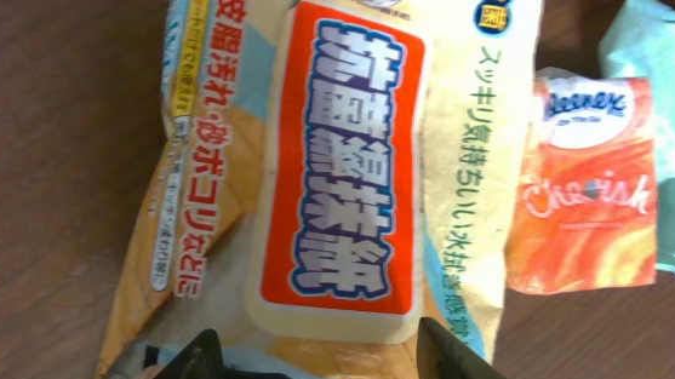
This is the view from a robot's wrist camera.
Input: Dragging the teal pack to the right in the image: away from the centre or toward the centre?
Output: away from the centre
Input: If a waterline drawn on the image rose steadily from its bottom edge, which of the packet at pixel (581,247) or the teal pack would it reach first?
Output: the packet
